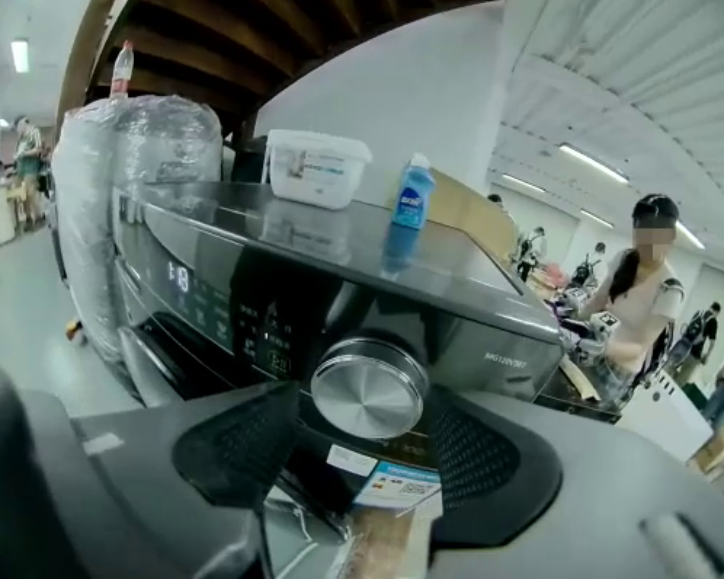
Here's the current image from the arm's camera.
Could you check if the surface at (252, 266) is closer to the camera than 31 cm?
Yes

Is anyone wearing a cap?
Yes, a person on the right.

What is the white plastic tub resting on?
The white plastic tub is on top of the dark washing machine.

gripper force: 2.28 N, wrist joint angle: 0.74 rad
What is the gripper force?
The gripper force is 2.28 N.

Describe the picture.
A gripper is in front of a dark washing machine with a round silver knob, with a tub and a bottle on top and people working in a large room behind it.

